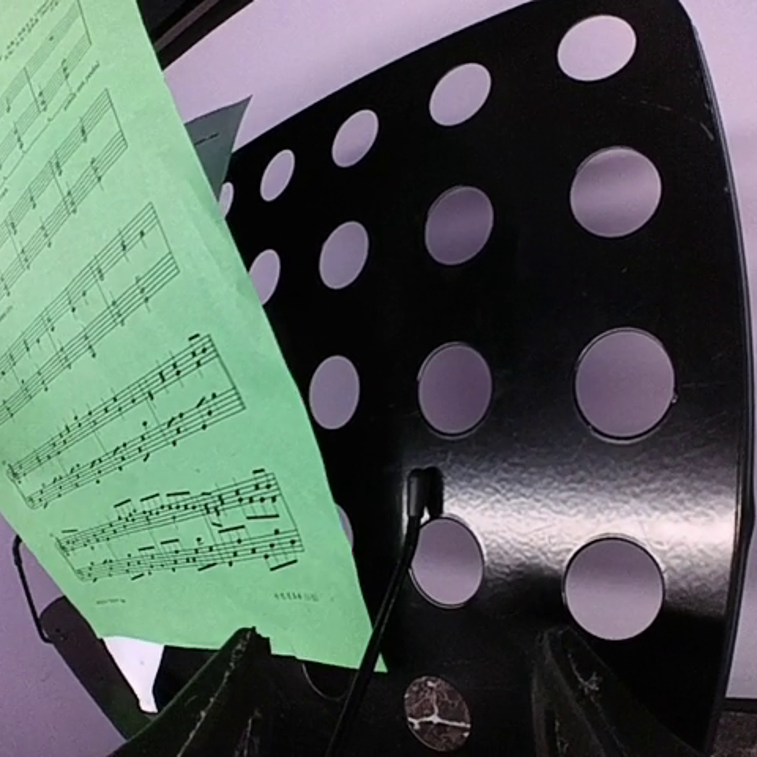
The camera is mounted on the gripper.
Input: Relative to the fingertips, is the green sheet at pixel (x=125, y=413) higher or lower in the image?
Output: Higher
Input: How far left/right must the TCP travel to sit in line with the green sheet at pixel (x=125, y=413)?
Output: Left by 3.5 inches
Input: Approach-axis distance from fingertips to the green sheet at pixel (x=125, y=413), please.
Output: 2.9 inches
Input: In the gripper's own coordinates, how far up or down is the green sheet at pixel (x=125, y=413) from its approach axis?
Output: Up by 0.4 inches
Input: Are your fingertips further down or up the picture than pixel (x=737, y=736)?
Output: Up
